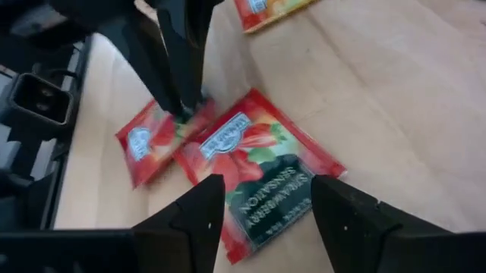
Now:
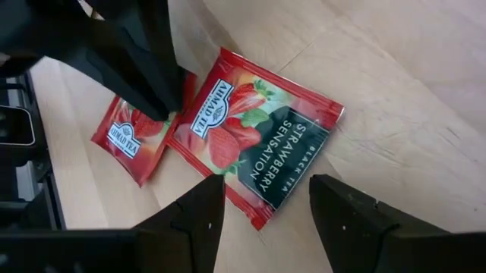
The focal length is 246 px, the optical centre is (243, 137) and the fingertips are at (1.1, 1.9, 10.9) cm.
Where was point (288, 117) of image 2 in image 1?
[293, 164]
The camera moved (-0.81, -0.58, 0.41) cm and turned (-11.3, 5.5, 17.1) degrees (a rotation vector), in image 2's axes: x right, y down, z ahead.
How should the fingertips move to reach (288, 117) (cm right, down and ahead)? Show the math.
In image 1: (293, 164)
Lens distortion: small
With the camera's turn undone = (293, 164) rotated by (11.3, -5.5, -17.1) degrees = (268, 104)
Shift in x = 268 - 288 = -20 px
Pixels from centre = 268 - 243 = 25 px
Depth = (focal length * move right - pixels from centre * move ahead) / shift = (246 * (-0.81) - 25 * 0.41) / (-20) = (-199.26 - 10.25) / (-20) = -209.51 / (-20) = 10.5 cm
Right of the camera = (x - centre x) * depth / focal length = (288 - 243) * 10.5 / 246 = 1.9 cm
Down from the camera = (y - centre y) * depth / focal length = (117 - 137) * 10.5 / 246 = -0.9 cm
Offset = (right, down, depth) - fingertips = (1.9, -0.9, 10.5) - (1.1, 1.9, 10.9) = (0.8, -2.8, -0.4) cm
Between the fingers? no
